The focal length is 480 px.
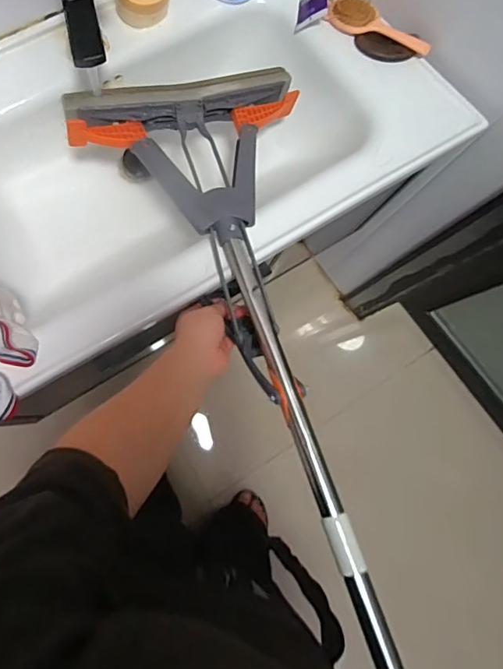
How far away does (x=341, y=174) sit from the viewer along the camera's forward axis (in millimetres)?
644

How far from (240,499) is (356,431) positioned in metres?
0.409

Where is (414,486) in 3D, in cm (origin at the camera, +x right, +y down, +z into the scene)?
(40.0, 35.3, 155.6)

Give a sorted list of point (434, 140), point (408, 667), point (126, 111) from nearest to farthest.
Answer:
point (126, 111) → point (434, 140) → point (408, 667)

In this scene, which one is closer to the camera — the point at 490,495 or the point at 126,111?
the point at 126,111

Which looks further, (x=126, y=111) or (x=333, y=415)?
(x=333, y=415)

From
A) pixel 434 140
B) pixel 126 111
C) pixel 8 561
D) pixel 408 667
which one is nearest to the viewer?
pixel 8 561

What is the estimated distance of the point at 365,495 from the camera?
5.126 ft

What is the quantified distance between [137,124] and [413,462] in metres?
1.260

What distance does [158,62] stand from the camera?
0.660 metres

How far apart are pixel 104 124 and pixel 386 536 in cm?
133.4

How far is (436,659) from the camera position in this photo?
58.24 inches

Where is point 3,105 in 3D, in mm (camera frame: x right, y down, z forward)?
(-349, -320, 573)

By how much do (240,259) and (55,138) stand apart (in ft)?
1.174

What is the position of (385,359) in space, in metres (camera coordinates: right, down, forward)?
(0.367, 0.035, 1.583)

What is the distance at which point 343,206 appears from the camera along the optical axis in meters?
0.621

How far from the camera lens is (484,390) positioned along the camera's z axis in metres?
1.474

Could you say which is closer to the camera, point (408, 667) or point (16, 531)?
point (16, 531)

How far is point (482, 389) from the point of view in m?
1.477

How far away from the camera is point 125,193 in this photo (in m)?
0.737

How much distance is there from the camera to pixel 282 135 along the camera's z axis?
75.5 centimetres

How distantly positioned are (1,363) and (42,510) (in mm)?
258

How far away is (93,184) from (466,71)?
0.576 m
